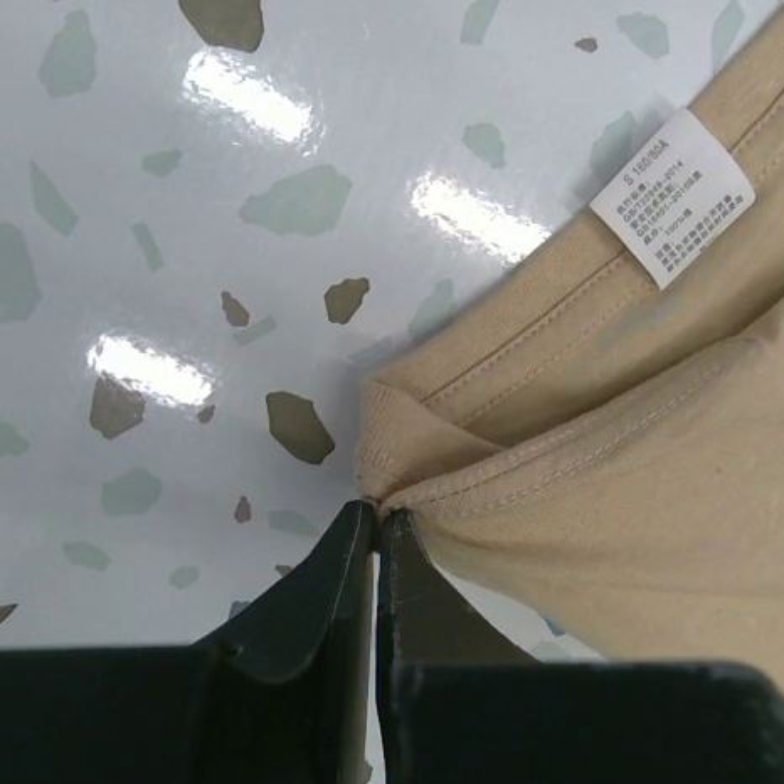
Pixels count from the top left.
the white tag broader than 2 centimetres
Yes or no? Yes.
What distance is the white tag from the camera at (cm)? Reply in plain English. Measured from the camera, the white tag is 15.5 centimetres away.
